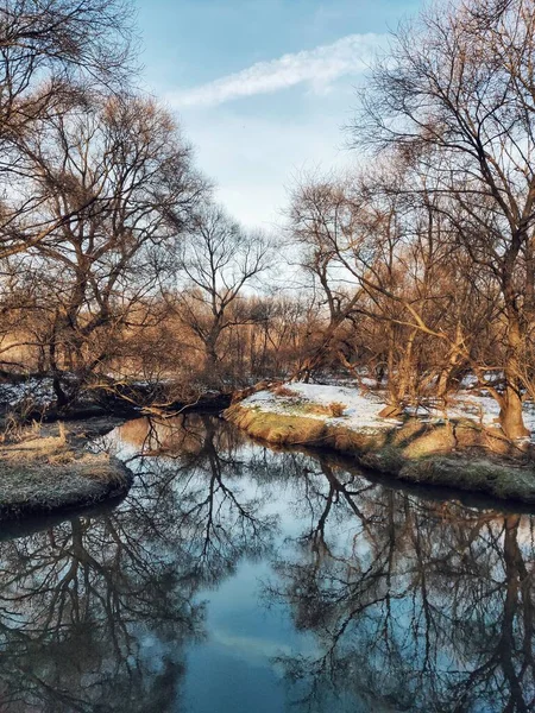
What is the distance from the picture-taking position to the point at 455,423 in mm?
13844

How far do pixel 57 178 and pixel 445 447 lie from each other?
10.8 m

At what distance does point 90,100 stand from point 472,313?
1149 centimetres

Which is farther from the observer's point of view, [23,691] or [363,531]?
[363,531]

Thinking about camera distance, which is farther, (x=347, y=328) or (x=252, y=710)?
(x=347, y=328)

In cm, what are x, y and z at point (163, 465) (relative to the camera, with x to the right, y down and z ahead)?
(-305, 319, 1442)

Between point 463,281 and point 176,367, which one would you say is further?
point 176,367

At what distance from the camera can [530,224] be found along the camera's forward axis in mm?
10953

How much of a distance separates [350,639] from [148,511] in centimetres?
566

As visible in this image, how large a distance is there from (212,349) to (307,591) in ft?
76.7

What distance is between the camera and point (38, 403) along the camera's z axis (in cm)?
1809

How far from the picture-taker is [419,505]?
10.7 meters

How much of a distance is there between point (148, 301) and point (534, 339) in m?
12.9

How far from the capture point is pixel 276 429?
17938mm

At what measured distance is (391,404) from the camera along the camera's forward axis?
1647cm

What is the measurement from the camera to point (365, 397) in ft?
63.7

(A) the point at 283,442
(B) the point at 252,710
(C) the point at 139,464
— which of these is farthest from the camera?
(A) the point at 283,442

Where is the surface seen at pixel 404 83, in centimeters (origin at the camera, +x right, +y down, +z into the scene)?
(280, -556, 1003)

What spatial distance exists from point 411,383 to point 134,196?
1231cm

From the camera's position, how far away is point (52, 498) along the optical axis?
941 cm

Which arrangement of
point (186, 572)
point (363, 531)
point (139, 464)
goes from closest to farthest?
1. point (186, 572)
2. point (363, 531)
3. point (139, 464)

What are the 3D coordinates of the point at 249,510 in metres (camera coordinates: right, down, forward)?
(-0.41, 3.45, 11.02)

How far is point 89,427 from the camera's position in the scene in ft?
58.3
